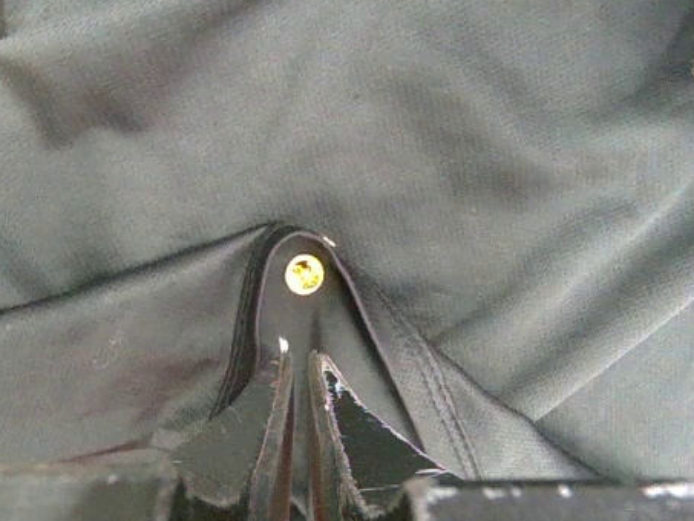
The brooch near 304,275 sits 6 in from the camera.
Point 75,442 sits 6 in from the camera.
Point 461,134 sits 7 in from the camera.
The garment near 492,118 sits 7 in from the camera.
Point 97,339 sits 6 in from the camera.
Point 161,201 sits 6 in from the camera.
